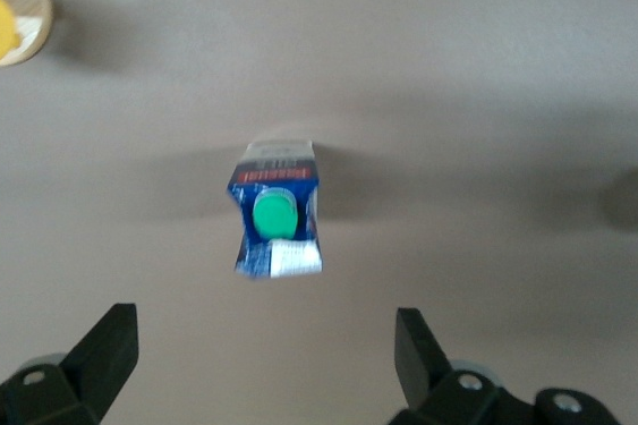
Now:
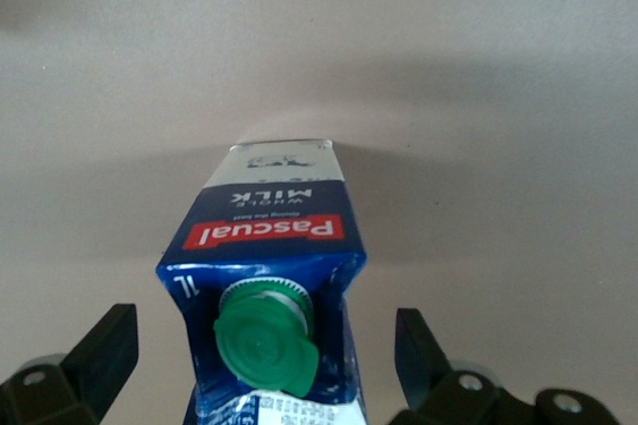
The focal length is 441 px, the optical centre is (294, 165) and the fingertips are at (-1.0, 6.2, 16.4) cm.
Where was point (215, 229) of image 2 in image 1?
[251, 173]
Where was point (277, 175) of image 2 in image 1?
[278, 154]
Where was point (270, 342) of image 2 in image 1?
[277, 214]
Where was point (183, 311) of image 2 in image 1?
[240, 204]
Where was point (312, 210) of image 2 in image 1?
[296, 167]
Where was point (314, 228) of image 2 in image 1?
[297, 172]
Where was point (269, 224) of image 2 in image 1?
[275, 173]
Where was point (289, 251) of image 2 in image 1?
[285, 181]
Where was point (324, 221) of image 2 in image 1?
[302, 170]
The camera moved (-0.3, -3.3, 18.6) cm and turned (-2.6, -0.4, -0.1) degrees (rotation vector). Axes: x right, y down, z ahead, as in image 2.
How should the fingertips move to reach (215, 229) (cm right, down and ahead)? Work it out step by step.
Match in image 1: (251, 173)
Lens distortion: small
With the camera's turn undone = (251, 173) rotated by (2.6, 0.4, 0.1) degrees = (254, 153)
Parallax in y = 153 - 229 = -76 px
Pixels from centre = 153 - 165 = -12 px
Depth = (focal length * move down - pixels from centre * move ahead) / parallax = (441 * (-3.3) - (-12) * 18.6) / (-76) = (-1455.3 - (-223.2)) / (-76) = -1232.1 / (-76) = 16.2 cm
Right of the camera = (x - centre x) * depth / focal length = (215 - 294) * 16.2 / 441 = -2.9 cm
Down from the camera = (y - centre y) * depth / focal length = (229 - 165) * 16.2 / 441 = 2.4 cm
Offset = (right, down, depth) - fingertips = (-2.9, 2.4, 16.2) - (-1.0, 6.2, 16.4) = (-1.9, -3.8, -0.2) cm
Is that point where the fingertips would close? no
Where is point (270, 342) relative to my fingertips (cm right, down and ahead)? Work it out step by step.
Match in image 1: (277, 214)
Lens distortion: small
With the camera's turn undone = (277, 214) rotated by (2.6, 0.4, 0.1) degrees = (280, 194)
Parallax in y = 194 - 342 = -148 px
Pixels from centre = 194 - 165 = 29 px
Depth = (focal length * move down - pixels from centre * move ahead) / parallax = (441 * (-3.3) - 29 * 18.6) / (-148) = (-1455.3 - 539.4) / (-148) = -1994.7 / (-148) = 13.5 cm
Right of the camera = (x - centre x) * depth / focal length = (270 - 294) * 13.5 / 441 = -0.7 cm
Down from the camera = (y - centre y) * depth / focal length = (342 - 165) * 13.5 / 441 = 5.4 cm
Offset = (right, down, depth) - fingertips = (-0.7, 5.4, 13.5) - (-1.0, 6.2, 16.4) = (0.3, -0.8, -2.9) cm
Is that point where the fingertips would close? maybe
